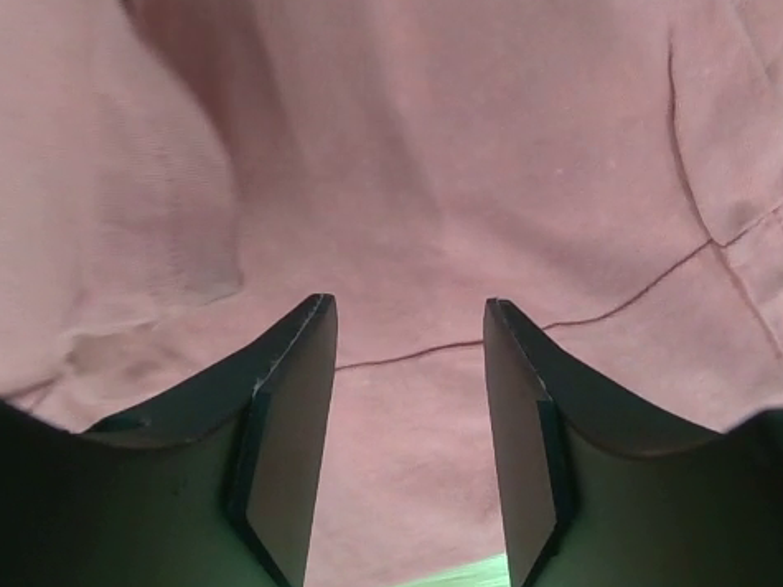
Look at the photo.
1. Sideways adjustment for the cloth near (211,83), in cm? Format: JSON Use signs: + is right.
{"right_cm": -5.1}
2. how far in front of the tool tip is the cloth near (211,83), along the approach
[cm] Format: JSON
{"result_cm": 5.6}
